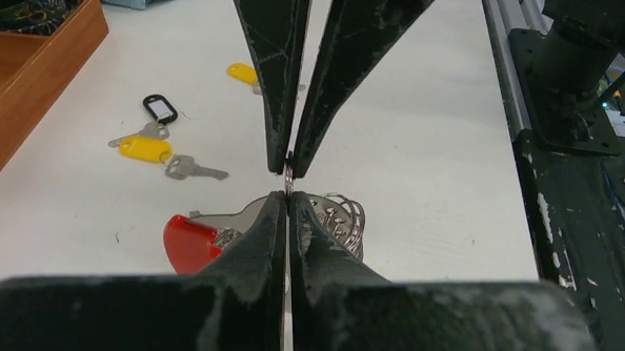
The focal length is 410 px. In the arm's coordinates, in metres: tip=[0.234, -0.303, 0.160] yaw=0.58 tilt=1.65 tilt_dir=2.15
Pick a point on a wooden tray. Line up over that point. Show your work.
Wooden tray: pixel (1, 99)
Where the gripper would land: (288, 199)
Gap right in the image ≈ -0.239 m
Gap up in the image ≈ 0.171 m
Image right, in the arm's axes = (cos(yaw), sin(yaw)) = (cos(0.58), sin(0.58)) = (0.836, 0.548)
Image up, in the arm's axes = (-sin(yaw), cos(yaw)) = (-0.548, 0.836)
Move = gap right · image right + gap up · image up = -0.239 · (0.836, 0.548) + 0.171 · (-0.548, 0.836) = (-0.294, 0.012) m
New position = tip + move = (0.234, -0.303) + (-0.294, 0.012) = (-0.060, -0.291) m
Length of the move = √((-0.294)² + 0.012²) = 0.294 m
Lined up to begin with (within 0.02 m)? 0.294 ≥ 0.02, so no
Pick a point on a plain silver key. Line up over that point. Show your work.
Plain silver key: pixel (181, 167)
Where the gripper would land: (288, 199)
Gap right in the image ≈ -0.096 m
Gap up in the image ≈ 0.140 m
Image right, in the arm's axes = (cos(yaw), sin(yaw)) = (cos(0.58), sin(0.58)) = (0.836, 0.548)
Image up, in the arm's axes = (-sin(yaw), cos(yaw)) = (-0.548, 0.836)
Move = gap right · image right + gap up · image up = -0.096 · (0.836, 0.548) + 0.140 · (-0.548, 0.836) = (-0.157, 0.064) m
New position = tip + move = (0.234, -0.303) + (-0.157, 0.064) = (0.077, -0.239) m
Length of the move = √((-0.157)² + 0.064²) = 0.170 m
Lined up to begin with (within 0.02 m)? 0.170 ≥ 0.02, so no
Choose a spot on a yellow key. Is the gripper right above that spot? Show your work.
Yellow key: pixel (139, 147)
Where the gripper would land: (288, 199)
Gap right in the image ≈ -0.136 m
Gap up in the image ≈ 0.160 m
Image right, in the arm's axes = (cos(yaw), sin(yaw)) = (cos(0.58), sin(0.58)) = (0.836, 0.548)
Image up, in the arm's axes = (-sin(yaw), cos(yaw)) = (-0.548, 0.836)
Move = gap right · image right + gap up · image up = -0.136 · (0.836, 0.548) + 0.160 · (-0.548, 0.836) = (-0.201, 0.059) m
New position = tip + move = (0.234, -0.303) + (-0.201, 0.059) = (0.033, -0.244) m
Length of the move = √((-0.201)² + 0.059²) = 0.209 m
Lined up (within 0.02 m)? 0.209 ≥ 0.02, so no
